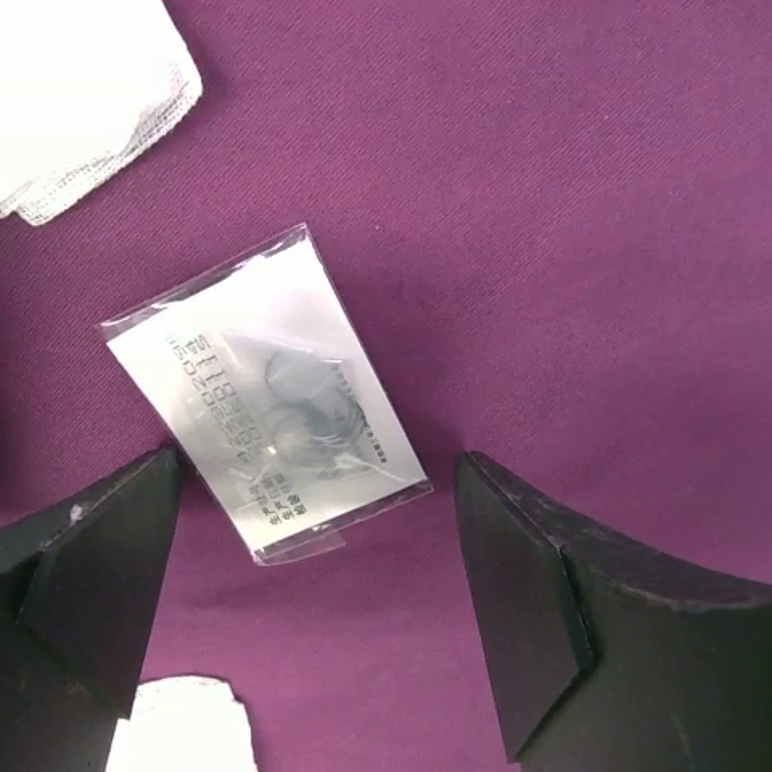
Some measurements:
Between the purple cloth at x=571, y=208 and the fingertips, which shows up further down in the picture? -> the fingertips
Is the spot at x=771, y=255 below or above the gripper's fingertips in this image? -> above
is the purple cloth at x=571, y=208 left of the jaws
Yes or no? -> no
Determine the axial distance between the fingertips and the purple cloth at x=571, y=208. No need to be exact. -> around 3 centimeters
